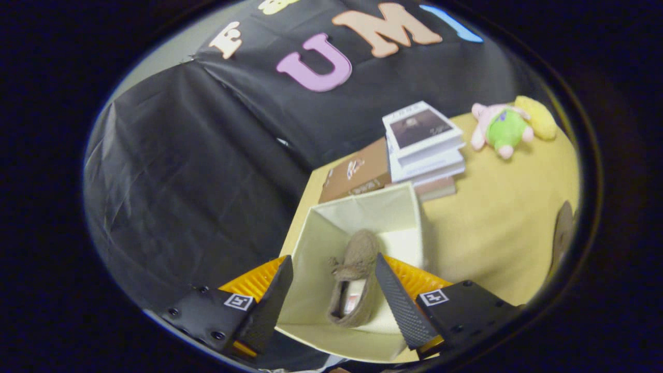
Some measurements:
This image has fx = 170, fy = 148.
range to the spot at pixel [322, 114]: 765 mm
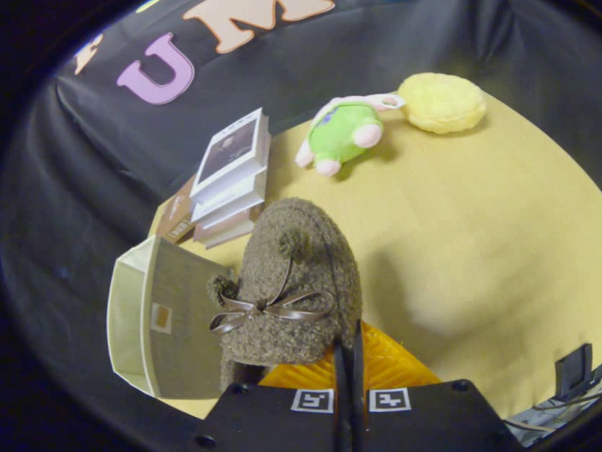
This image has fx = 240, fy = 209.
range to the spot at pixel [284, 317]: 112 mm
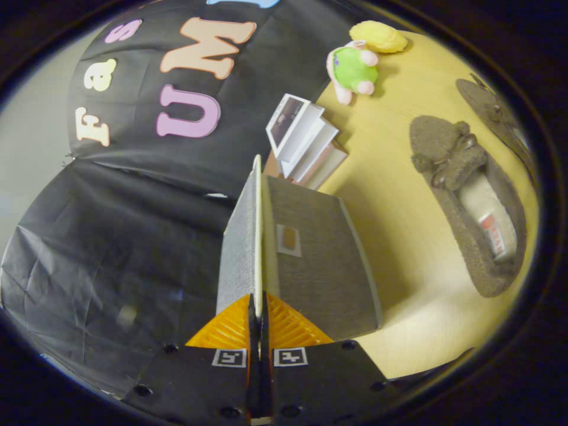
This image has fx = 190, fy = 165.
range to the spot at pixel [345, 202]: 373 mm
